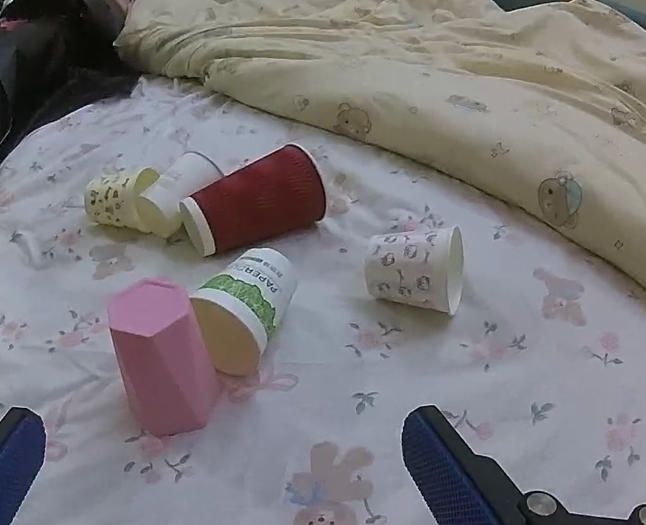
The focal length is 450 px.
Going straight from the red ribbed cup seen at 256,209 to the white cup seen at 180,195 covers 8 centimeters.
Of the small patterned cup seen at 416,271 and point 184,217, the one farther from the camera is point 184,217.
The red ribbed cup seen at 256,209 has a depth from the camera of 41 centimeters.
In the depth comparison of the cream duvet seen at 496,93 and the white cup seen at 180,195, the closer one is the white cup.
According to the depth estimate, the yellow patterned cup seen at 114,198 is 42 centimeters from the camera.
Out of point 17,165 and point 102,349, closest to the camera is point 102,349.
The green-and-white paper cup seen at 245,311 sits 29 centimeters from the camera.
